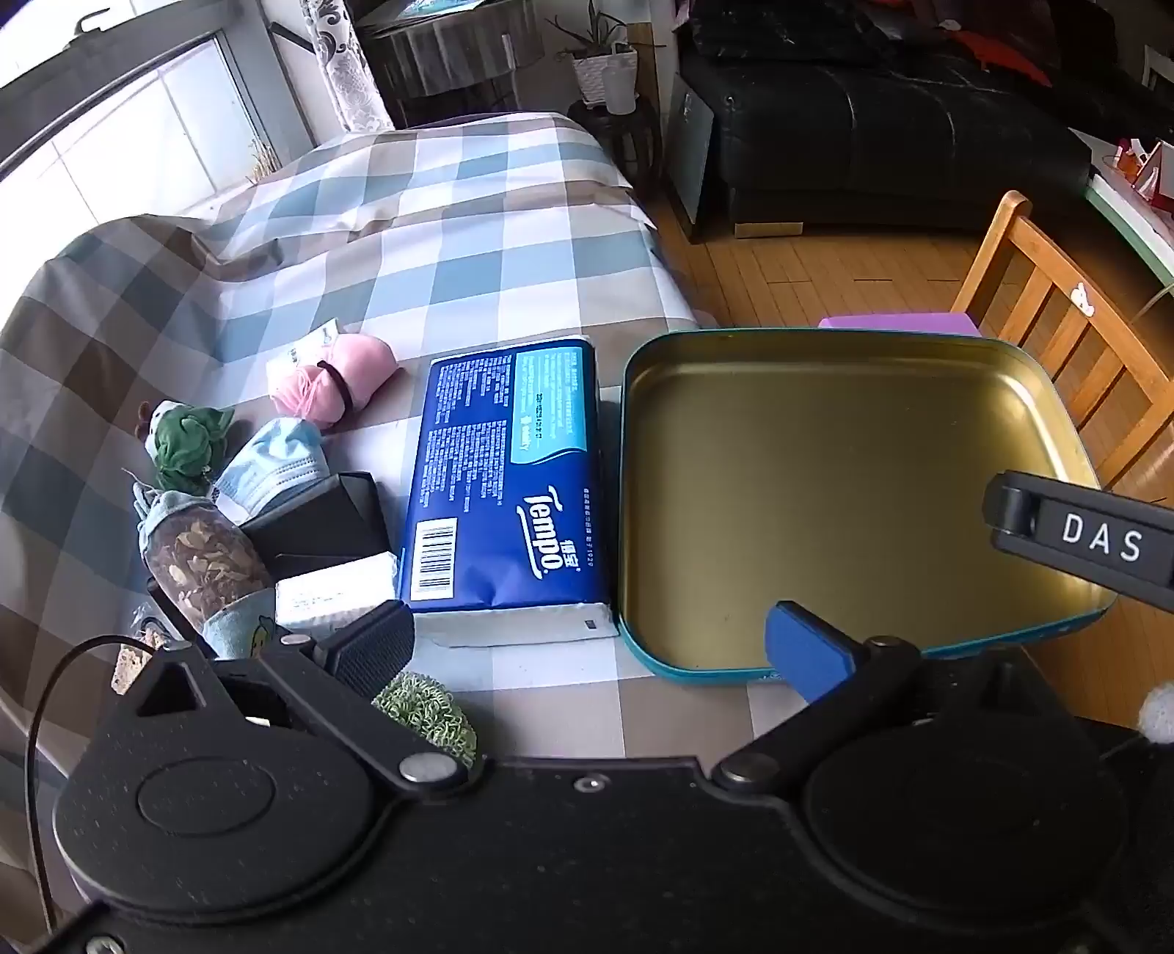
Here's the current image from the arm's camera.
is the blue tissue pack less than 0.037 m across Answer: nope
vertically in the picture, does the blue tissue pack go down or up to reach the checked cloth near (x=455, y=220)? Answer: up
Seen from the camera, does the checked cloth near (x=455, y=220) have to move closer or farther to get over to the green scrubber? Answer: closer
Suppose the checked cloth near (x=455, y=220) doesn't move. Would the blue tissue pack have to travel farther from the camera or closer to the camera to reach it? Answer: farther
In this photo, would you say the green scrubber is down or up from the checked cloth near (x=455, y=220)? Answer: down
